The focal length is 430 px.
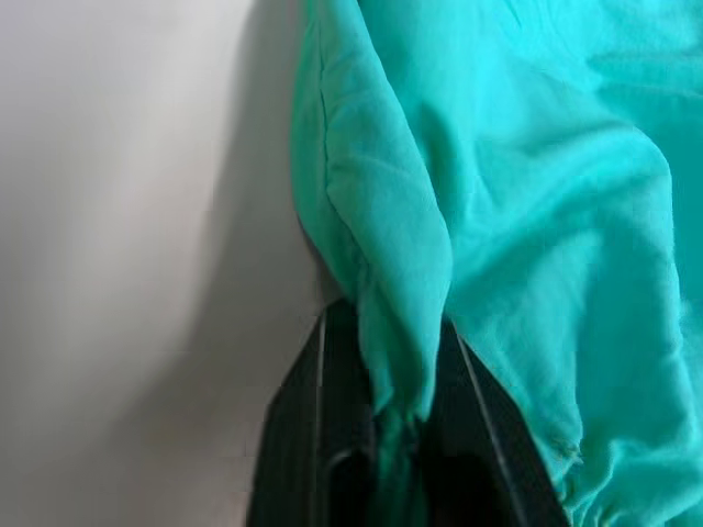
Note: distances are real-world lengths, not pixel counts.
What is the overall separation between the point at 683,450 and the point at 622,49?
13.2cm

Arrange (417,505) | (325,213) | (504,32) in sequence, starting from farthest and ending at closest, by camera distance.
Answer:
(504,32)
(325,213)
(417,505)

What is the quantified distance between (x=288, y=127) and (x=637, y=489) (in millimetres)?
115

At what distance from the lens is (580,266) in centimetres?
10.2

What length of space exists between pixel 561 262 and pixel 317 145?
62 mm

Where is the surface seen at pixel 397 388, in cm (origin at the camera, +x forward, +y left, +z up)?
(6.4, -0.7, -1.9)

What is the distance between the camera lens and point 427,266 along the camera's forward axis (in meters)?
0.07

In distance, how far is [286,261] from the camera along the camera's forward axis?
101 mm

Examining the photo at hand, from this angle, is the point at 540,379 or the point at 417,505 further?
the point at 540,379

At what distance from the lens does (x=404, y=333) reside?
2.54 inches

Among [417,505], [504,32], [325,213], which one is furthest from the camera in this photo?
[504,32]

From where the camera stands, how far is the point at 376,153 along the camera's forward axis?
0.07 metres

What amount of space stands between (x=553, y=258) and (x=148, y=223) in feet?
0.30

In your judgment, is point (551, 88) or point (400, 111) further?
point (551, 88)

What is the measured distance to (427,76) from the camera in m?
0.09

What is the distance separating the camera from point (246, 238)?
9.8cm

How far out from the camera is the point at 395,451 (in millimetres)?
63

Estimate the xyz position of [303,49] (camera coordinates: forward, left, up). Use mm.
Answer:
(101, 11, 50)

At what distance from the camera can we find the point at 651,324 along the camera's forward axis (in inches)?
3.90

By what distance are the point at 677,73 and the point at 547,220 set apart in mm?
97

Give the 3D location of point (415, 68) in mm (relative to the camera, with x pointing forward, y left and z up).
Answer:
(90, -14, 40)

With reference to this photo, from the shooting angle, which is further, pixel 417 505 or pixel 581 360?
pixel 581 360
